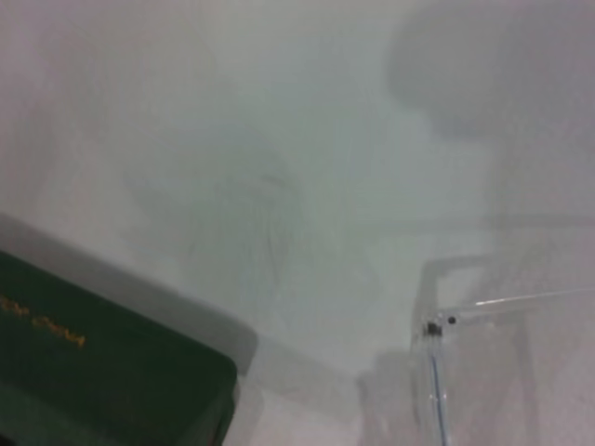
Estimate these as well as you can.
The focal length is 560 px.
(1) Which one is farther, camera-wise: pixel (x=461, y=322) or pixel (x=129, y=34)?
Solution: pixel (x=129, y=34)
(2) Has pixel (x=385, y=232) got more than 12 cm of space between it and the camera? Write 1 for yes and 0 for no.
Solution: 1
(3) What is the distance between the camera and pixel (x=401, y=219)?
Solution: approximately 22.5 cm
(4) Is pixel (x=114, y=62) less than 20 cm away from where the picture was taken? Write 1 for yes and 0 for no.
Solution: 0
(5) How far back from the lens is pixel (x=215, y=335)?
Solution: approximately 23.0 cm
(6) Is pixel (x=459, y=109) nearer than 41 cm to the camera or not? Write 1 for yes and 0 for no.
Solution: 1
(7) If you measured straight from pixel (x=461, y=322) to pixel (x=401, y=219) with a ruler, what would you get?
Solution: approximately 4.6 cm
